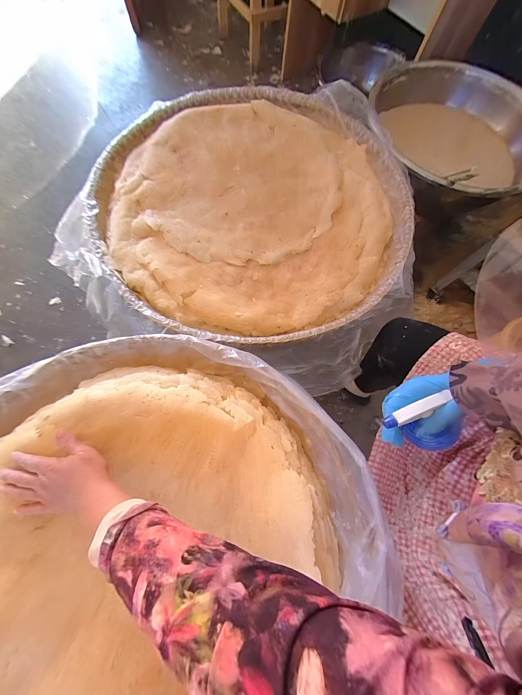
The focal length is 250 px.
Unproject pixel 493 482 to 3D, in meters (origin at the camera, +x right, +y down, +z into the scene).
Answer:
(0.210, 0.123, 0.227)

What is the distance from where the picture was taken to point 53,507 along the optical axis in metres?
0.339

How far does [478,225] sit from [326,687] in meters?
1.543

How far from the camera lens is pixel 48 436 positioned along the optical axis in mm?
374

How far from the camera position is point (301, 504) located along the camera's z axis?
35.2 centimetres

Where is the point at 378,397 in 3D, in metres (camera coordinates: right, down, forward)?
(0.405, 0.173, 0.869)

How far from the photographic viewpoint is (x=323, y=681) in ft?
0.437

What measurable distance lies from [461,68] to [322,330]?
1.049m

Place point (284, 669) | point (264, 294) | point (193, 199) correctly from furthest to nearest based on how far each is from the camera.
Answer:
point (193, 199), point (264, 294), point (284, 669)

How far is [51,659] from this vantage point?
319mm

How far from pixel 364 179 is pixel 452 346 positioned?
500 mm

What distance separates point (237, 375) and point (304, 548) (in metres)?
0.275

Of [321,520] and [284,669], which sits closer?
[284,669]

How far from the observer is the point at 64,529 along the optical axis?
36.9 centimetres

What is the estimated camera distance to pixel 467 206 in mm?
1059

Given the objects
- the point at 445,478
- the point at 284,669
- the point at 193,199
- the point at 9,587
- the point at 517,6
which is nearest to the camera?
the point at 284,669

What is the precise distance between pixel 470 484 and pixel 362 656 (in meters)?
0.378

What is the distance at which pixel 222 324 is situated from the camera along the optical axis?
1.795 ft

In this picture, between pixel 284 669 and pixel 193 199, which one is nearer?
pixel 284 669

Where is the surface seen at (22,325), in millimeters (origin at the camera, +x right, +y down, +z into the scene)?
(-932, -87, 981)

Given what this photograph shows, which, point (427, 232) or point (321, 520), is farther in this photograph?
point (427, 232)

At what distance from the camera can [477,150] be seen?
0.935 m

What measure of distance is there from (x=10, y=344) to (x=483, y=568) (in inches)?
53.76
